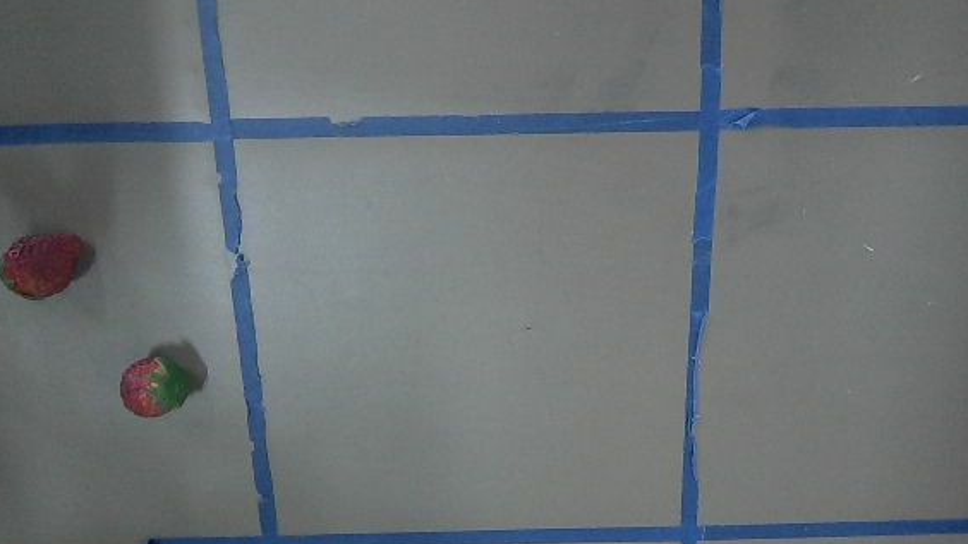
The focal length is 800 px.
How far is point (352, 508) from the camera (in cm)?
45.5
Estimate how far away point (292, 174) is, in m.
0.40
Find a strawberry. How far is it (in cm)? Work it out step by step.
Location: (36, 266)
Edge pixels: (40, 235), (40, 297)
Size in pixels = 297 − 235 = 62 px
Real size ≈ 3.0 cm
Depth = focal length × real size ÷ size in pixels = 800 × 3.0 ÷ 62 = 38.7 cm
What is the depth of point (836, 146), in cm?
40.2
